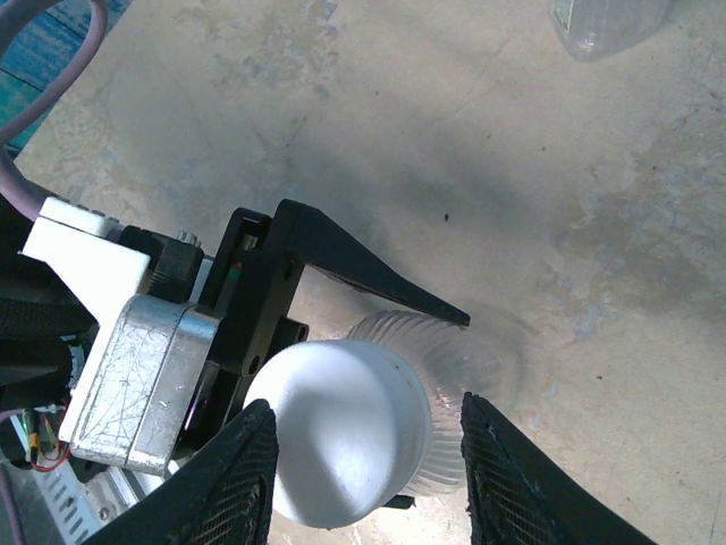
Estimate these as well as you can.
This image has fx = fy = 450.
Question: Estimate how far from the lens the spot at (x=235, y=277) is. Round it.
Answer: Roughly 18 cm

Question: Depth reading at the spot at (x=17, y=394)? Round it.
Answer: Roughly 34 cm

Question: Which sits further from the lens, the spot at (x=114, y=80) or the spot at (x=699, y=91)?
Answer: The spot at (x=114, y=80)

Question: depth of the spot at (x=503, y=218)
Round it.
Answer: Roughly 29 cm

